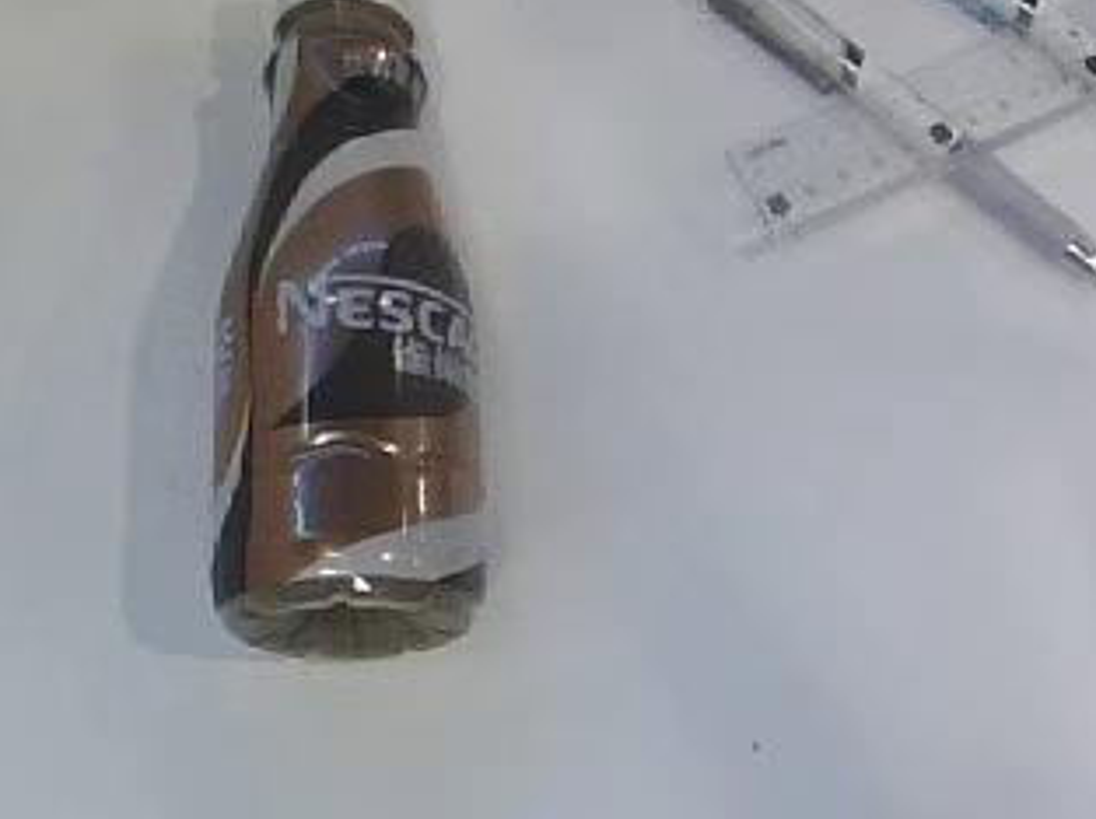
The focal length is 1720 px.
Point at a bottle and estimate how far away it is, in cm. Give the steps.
Position in the image: (351, 502)
Edges: (225, 299), (467, 299)
Size in the image = 467 − 225 = 242 px
Physical size ≈ 5.1 cm
Depth = focal length × physical size / size in the image = 1720 × 5.1 / 242 = 36.2 cm
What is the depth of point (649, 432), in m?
0.422
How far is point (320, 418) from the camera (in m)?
0.351
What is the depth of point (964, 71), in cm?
45.8
